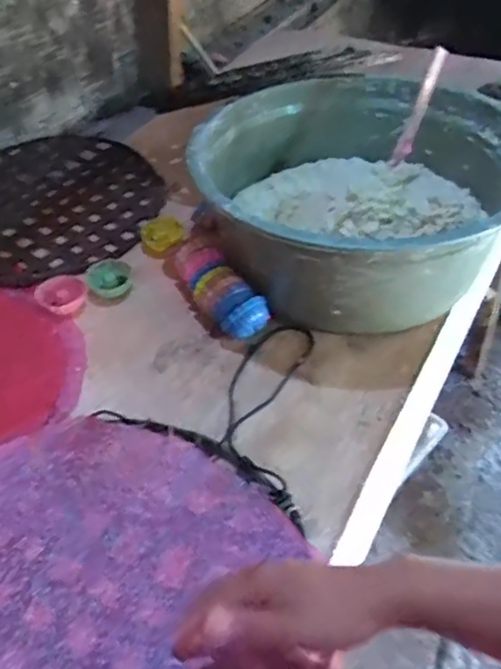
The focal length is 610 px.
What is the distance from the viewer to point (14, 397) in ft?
2.163

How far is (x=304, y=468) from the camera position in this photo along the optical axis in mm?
621

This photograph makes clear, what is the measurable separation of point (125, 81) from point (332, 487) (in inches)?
44.60

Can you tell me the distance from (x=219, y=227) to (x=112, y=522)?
1.398ft

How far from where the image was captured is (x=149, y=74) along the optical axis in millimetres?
1404

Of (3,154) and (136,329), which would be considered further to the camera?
(3,154)

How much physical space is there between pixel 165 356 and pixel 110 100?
0.874 metres

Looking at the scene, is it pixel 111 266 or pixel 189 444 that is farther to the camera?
pixel 111 266

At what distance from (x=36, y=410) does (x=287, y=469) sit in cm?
27.7

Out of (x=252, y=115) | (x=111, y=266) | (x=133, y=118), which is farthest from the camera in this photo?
(x=133, y=118)

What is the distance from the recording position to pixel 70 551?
1.816ft

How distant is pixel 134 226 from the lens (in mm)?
906

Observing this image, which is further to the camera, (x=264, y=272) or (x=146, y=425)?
(x=264, y=272)

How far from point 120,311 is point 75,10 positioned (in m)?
0.768

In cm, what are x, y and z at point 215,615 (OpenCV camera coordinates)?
(-2.3, 17.3, 39.4)

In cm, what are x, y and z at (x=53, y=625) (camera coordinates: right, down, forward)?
(-16.4, 23.9, 51.2)

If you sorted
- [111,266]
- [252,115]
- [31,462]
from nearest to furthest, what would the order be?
1. [31,462]
2. [111,266]
3. [252,115]

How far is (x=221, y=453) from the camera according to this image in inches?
24.90

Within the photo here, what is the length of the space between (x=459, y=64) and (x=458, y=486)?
105.8 centimetres

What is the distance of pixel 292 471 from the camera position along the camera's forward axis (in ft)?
2.029

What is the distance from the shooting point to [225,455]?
2.070 ft

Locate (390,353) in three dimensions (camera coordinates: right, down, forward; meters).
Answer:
(0.170, 0.021, 0.769)

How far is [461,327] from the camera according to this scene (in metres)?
1.043
